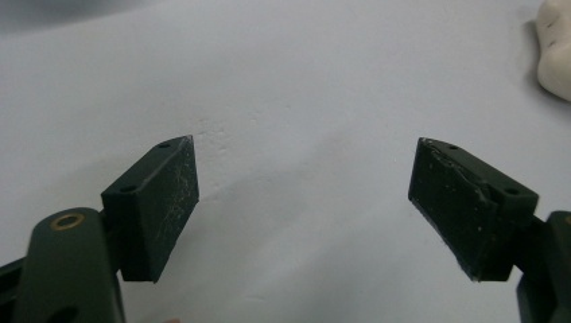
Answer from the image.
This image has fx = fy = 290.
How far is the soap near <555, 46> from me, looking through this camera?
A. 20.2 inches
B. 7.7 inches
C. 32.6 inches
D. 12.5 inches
B
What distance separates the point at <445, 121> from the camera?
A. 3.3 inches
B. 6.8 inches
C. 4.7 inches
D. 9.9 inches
B
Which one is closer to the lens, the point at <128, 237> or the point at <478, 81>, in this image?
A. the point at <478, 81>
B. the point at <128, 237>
B
